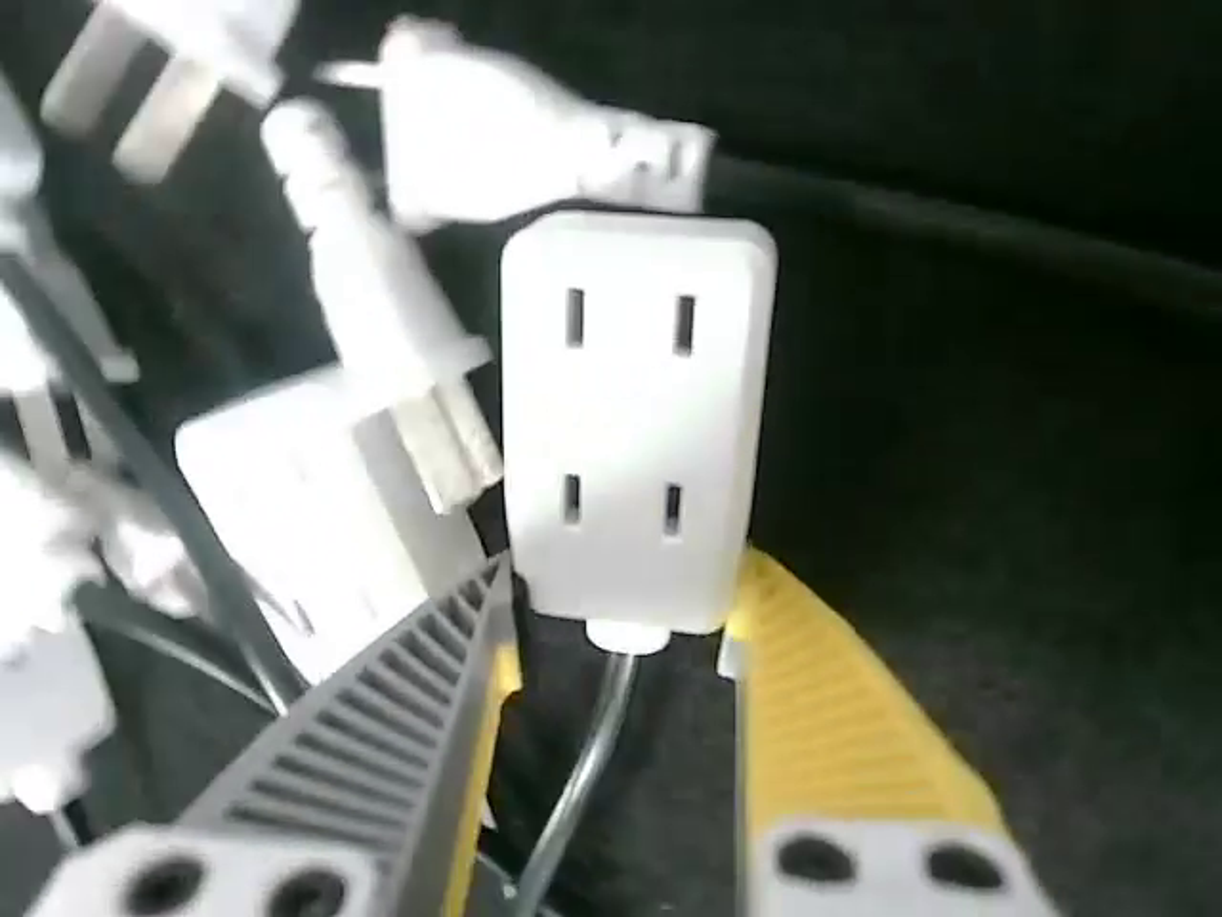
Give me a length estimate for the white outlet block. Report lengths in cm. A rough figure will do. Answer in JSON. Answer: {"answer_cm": 6}
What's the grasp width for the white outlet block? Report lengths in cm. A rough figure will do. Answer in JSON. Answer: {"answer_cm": 3}
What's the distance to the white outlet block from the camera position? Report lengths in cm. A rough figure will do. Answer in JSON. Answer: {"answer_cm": 10}
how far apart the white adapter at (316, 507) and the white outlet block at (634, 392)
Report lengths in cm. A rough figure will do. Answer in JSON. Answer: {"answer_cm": 6}
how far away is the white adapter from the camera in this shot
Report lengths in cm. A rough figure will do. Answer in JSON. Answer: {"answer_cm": 14}
